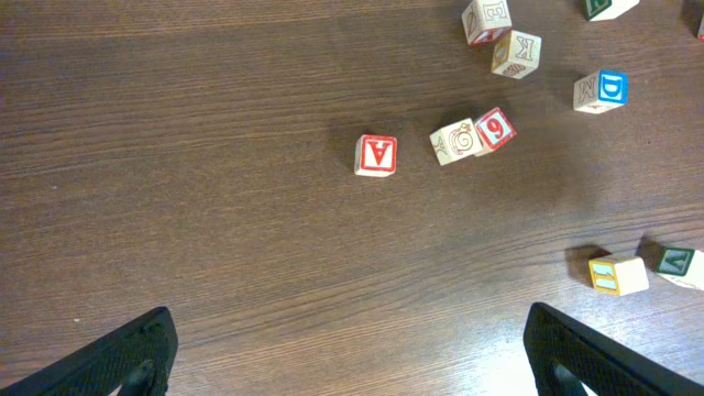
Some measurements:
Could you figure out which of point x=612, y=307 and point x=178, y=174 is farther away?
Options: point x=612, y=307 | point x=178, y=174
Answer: point x=612, y=307
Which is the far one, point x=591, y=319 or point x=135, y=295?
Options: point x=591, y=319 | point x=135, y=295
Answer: point x=591, y=319
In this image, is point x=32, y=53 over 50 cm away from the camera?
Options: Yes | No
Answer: No
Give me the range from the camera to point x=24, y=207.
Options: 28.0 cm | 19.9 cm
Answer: 28.0 cm
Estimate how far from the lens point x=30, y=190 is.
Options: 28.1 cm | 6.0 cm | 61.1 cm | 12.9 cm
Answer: 28.1 cm
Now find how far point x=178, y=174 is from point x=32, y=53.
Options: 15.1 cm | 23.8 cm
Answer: 15.1 cm
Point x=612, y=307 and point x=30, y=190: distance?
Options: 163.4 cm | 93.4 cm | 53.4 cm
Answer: 53.4 cm
